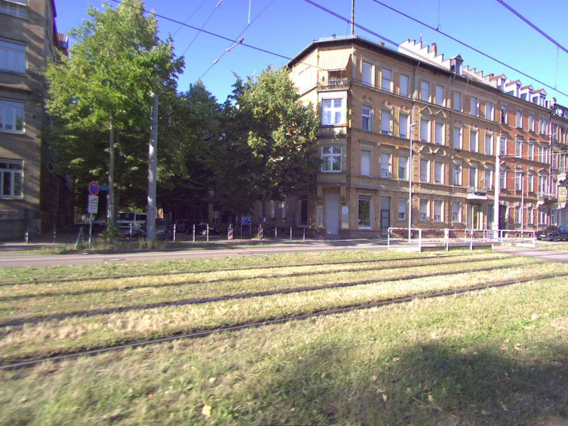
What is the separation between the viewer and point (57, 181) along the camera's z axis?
1742 inches

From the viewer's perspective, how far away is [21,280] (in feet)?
22.9

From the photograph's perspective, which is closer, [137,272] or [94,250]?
[137,272]

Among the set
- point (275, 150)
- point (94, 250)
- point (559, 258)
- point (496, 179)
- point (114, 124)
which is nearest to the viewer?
point (559, 258)

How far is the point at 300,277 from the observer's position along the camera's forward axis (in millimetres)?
7789

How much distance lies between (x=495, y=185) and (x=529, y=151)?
1500cm

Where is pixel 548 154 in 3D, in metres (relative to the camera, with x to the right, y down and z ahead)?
(34.95, -7.46, 44.95)

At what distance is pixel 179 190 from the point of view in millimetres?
43085

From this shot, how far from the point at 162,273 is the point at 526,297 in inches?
279

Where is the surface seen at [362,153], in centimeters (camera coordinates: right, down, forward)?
(682, -492, 2991)

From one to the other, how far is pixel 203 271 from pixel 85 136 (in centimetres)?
1699

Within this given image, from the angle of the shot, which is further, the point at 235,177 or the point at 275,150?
the point at 235,177

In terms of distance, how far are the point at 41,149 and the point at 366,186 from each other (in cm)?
2568

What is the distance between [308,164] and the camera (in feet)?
88.6

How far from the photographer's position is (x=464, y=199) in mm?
36319

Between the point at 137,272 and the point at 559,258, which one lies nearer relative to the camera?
the point at 137,272

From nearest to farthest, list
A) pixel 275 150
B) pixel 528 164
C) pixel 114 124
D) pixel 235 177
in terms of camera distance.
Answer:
1. pixel 114 124
2. pixel 275 150
3. pixel 235 177
4. pixel 528 164

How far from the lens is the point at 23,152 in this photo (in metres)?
25.4

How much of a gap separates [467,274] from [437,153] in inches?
1120

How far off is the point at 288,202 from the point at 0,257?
23.2m

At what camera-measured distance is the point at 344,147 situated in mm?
28989

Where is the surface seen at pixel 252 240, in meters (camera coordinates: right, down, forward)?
(-2.00, 1.71, 22.28)

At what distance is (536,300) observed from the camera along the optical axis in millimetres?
5541
